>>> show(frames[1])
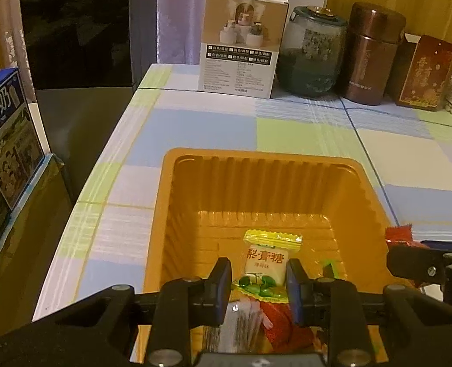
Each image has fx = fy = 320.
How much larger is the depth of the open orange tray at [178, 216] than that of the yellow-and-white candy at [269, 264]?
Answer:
approx. 0.138 m
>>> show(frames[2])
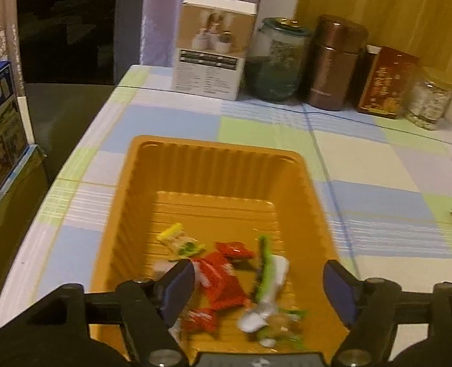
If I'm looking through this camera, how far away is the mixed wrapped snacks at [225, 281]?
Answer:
approx. 0.293 m
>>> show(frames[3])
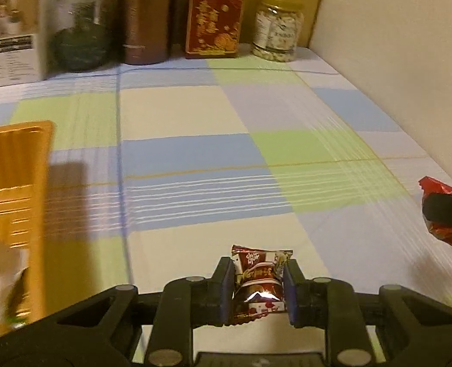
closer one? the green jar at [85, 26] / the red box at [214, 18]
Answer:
the green jar
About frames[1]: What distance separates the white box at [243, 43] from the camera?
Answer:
approx. 0.502 m
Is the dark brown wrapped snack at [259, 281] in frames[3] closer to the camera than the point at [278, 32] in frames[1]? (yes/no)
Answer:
yes
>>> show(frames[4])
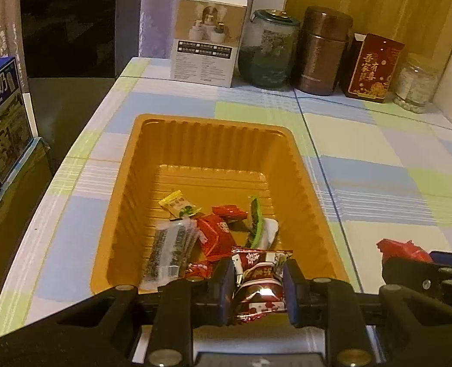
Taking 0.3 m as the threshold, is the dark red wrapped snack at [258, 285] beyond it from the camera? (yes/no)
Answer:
no
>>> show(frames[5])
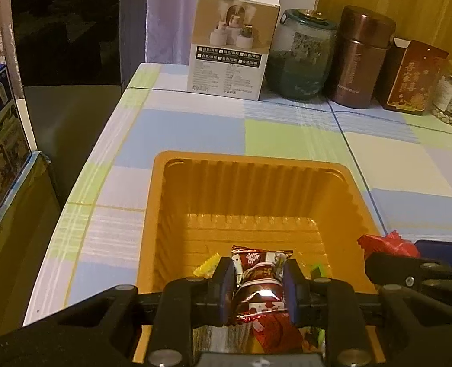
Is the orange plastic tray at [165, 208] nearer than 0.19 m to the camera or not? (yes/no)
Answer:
no
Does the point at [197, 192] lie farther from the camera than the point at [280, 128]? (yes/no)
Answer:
no
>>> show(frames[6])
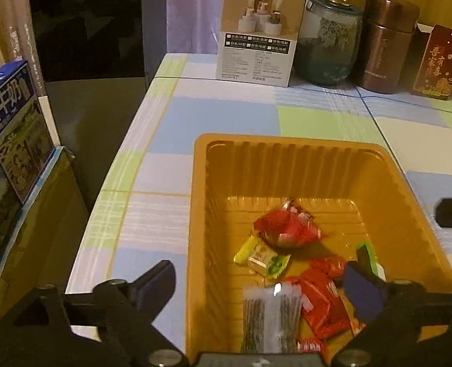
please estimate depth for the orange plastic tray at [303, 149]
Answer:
approx. 0.330 m
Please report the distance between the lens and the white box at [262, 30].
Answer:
approx. 0.493 m
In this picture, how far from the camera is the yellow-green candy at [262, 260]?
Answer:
approx. 0.281 m
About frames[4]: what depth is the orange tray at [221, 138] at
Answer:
approx. 0.438 m
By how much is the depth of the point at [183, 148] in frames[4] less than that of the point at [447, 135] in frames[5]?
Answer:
0.147 m
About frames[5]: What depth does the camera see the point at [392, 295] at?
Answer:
approx. 0.083 m
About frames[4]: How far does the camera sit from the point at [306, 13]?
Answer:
approx. 0.626 m
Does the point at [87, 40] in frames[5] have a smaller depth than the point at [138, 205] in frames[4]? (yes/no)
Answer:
no
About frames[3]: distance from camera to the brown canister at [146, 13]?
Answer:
approx. 0.514 m
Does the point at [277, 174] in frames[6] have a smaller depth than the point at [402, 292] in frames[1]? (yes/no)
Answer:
no
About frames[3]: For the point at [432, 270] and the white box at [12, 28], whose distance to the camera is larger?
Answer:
the white box at [12, 28]
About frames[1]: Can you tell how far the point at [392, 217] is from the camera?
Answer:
approx. 0.369 m
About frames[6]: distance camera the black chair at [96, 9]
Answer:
approx. 0.638 m
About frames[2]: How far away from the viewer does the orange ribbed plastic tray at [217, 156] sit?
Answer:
approx. 0.392 m
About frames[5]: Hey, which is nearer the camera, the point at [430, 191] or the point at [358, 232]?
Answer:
the point at [358, 232]
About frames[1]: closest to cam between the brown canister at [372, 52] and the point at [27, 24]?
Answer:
the brown canister at [372, 52]
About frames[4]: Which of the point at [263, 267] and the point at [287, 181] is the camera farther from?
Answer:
the point at [287, 181]
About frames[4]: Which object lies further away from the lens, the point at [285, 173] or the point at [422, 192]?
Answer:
the point at [422, 192]
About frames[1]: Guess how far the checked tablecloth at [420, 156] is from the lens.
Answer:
approx. 0.473 m
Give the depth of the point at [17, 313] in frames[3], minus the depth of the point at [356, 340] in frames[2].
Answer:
0.146 m
